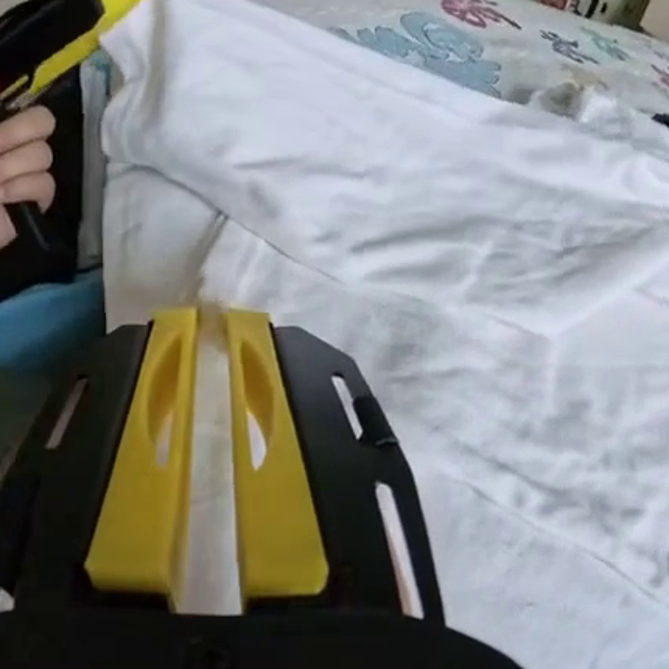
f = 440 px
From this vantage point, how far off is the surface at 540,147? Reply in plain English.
The z-distance from the camera to the surface at 540,147 is 14 in.

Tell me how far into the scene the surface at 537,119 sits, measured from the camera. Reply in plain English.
From where the picture was taken, the surface at 537,119 is about 15 in away.

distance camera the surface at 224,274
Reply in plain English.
The surface at 224,274 is at a depth of 10 in.

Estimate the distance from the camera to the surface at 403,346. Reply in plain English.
In camera coordinates, the surface at 403,346 has a depth of 10 in.

